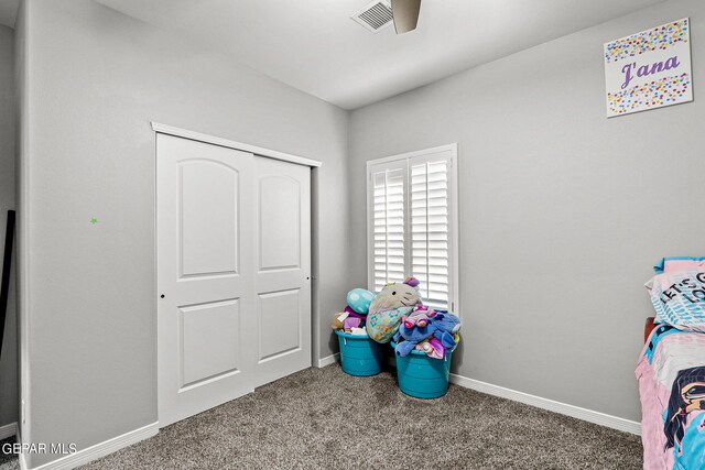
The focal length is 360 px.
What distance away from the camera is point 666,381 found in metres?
1.32

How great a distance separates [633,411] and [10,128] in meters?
4.43

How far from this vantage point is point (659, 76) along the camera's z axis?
2.18 metres

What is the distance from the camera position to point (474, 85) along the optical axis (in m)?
2.97

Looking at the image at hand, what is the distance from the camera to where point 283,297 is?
330 cm

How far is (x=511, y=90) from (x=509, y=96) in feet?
0.14

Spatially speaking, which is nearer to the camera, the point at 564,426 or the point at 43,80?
the point at 43,80

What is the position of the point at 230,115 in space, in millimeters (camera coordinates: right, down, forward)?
(-965, -951, 2834)

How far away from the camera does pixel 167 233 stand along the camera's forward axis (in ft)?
8.09

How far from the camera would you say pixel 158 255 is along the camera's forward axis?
2.41 metres

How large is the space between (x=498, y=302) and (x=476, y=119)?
1502mm

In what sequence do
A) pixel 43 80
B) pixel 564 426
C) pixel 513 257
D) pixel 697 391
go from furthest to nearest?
1. pixel 513 257
2. pixel 564 426
3. pixel 43 80
4. pixel 697 391

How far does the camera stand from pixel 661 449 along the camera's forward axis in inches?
46.3

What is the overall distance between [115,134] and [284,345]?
214cm

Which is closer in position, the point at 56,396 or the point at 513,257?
the point at 56,396

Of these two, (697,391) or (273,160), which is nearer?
(697,391)

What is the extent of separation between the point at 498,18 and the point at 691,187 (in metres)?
1.54

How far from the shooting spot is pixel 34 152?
191 cm

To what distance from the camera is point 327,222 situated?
366 centimetres

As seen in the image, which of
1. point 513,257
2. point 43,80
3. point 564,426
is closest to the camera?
point 43,80

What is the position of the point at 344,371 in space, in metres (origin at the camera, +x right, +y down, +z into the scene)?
(-0.08, 1.29, 3.39)

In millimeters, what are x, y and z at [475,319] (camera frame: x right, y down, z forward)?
(1021, 705, 2973)

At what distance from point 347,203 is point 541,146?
6.35 ft
